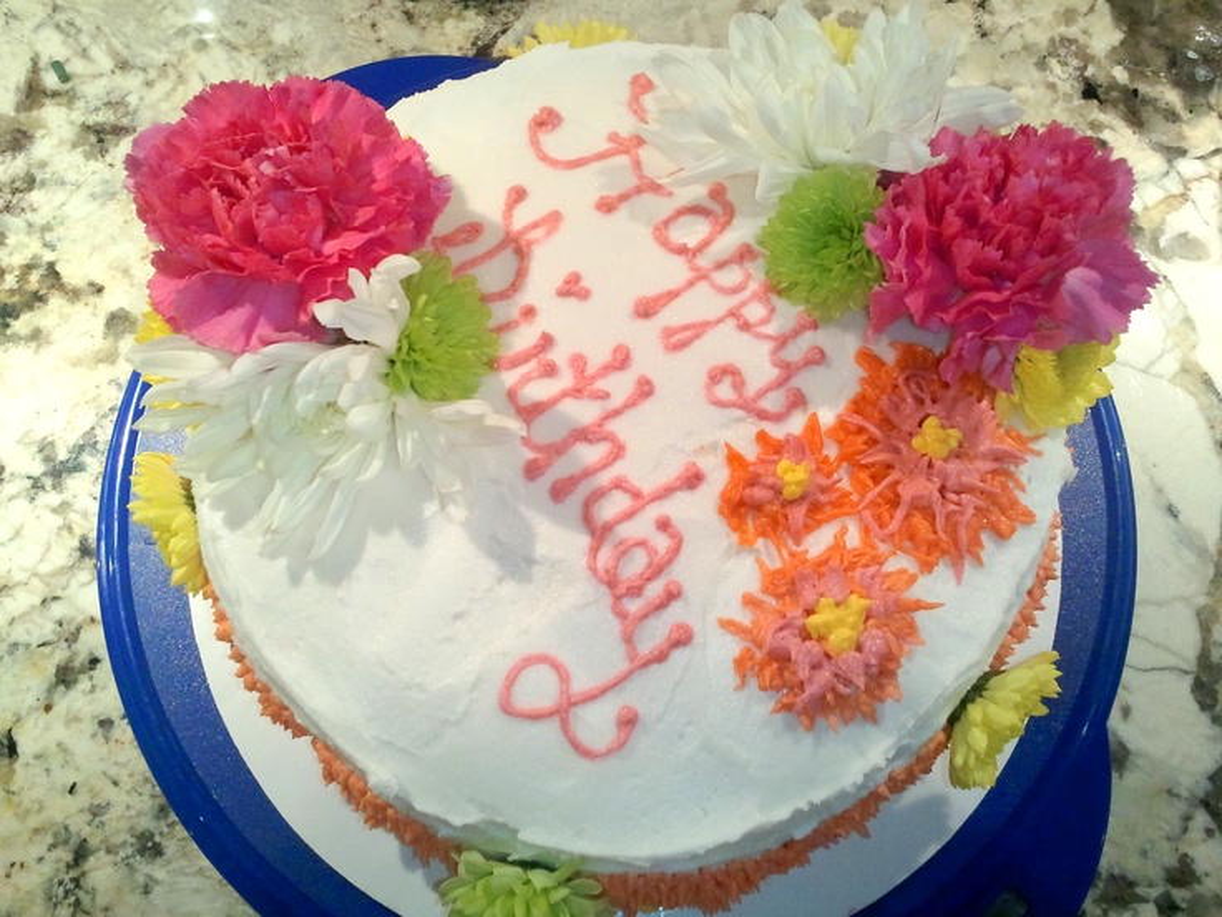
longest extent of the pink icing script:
6.8 inches.
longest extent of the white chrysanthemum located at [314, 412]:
3.6 inches.
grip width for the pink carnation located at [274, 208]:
2.7 inches.
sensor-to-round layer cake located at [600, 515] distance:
16.9 inches.
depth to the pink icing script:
17.4 inches.
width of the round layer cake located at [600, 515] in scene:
8.4 inches.
